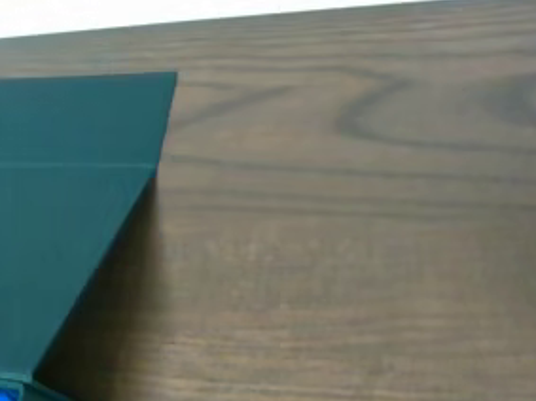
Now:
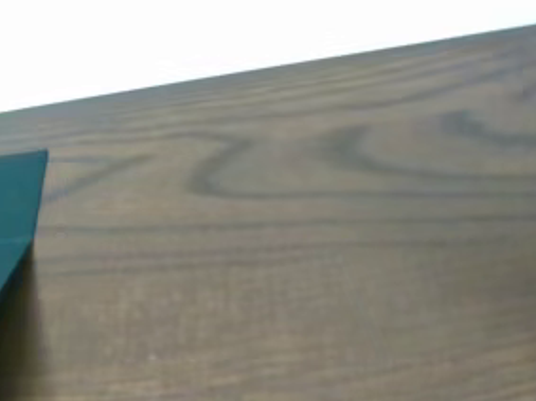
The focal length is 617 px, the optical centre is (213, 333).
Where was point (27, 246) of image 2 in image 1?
[151, 174]
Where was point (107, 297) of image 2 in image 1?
[235, 237]
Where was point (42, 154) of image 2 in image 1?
[171, 76]
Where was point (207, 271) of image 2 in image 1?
[349, 220]
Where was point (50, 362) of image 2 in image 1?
[170, 299]
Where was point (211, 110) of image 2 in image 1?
[363, 43]
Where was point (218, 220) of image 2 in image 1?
[365, 165]
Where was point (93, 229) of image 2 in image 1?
[224, 162]
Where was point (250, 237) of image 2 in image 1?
[400, 188]
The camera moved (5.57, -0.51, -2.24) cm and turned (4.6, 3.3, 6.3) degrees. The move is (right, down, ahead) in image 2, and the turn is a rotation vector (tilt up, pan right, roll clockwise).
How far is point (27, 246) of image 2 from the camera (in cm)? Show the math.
Match in image 1: (151, 174)
Lens distortion: small
With the camera's turn undone = (151, 174) rotated by (-4.6, -3.3, -6.3) degrees = (102, 234)
Parallax in x = 102 - 27 = 75 px
Pixels from centre = 102 - 213 = -111 px
Depth = (focal length * move right - pixels from centre * move ahead) / parallax = (617 * 5.57 - (-111) * (-2.24)) / 75 = (3436.69 - 248.64) / 75 = 3188.05 / 75 = 42.5 cm
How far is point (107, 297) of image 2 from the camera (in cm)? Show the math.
Match in image 1: (235, 237)
Lens distortion: small
With the camera's turn undone = (235, 237) rotated by (-4.6, -3.3, -6.3) degrees = (192, 287)
Parallax in x = 192 - 107 = 85 px
Pixels from centre = 192 - 213 = -21 px
Depth = (focal length * move right - pixels from centre * move ahead) / parallax = (617 * 5.57 - (-21) * (-2.24)) / 85 = (3436.69 - 47.04) / 85 = 3389.65 / 85 = 39.9 cm
